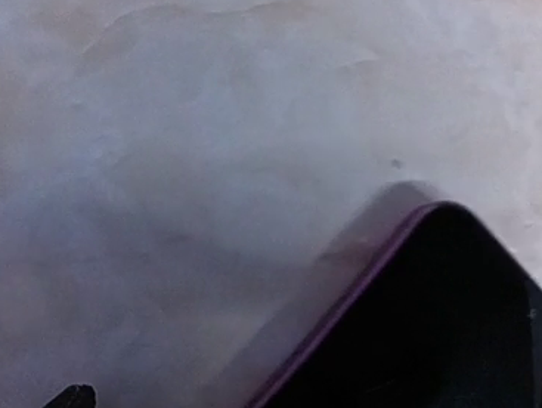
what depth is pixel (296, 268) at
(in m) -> Close to 0.12 metres.
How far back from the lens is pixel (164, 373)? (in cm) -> 11 centimetres or so.
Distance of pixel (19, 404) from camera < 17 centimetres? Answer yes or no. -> yes
